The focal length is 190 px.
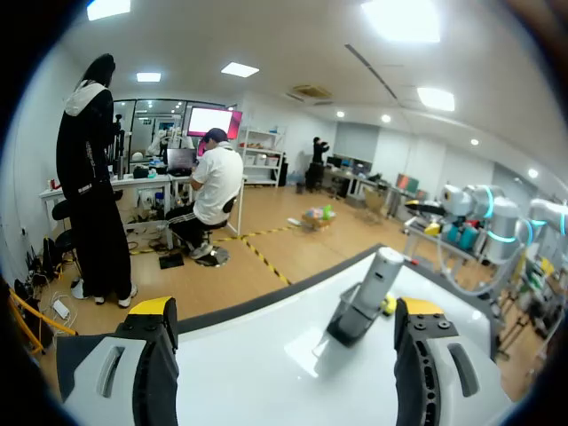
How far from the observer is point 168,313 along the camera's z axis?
0.08 metres

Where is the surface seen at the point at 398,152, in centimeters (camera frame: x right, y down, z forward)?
(291.9, -179.4, 413.4)

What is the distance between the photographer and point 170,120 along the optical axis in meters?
4.05

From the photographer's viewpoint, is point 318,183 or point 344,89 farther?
point 318,183

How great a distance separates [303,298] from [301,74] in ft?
12.12

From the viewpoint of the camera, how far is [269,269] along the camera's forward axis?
1.75 metres

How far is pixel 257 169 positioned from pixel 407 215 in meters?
4.10

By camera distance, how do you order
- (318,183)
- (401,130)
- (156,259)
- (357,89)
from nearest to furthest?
(156,259) → (357,89) → (401,130) → (318,183)

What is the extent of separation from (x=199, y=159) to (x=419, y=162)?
472.1 centimetres

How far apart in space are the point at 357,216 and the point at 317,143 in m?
2.49

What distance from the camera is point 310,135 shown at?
210.01 inches

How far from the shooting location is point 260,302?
0.38 meters

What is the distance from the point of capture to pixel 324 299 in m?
0.41

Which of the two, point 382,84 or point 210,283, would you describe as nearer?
point 210,283

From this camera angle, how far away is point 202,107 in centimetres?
165.4

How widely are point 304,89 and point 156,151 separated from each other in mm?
3246

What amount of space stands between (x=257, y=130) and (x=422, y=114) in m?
3.81

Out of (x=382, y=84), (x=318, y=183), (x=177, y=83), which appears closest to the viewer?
(x=382, y=84)

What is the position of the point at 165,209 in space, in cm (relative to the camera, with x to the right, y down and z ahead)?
(-115.3, -9.4, 149.3)

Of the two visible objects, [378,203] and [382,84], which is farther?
[378,203]

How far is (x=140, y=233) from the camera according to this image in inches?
68.91

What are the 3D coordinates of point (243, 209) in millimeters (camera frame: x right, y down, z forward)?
(-764, -185, 3135)

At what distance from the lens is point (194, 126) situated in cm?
169.6
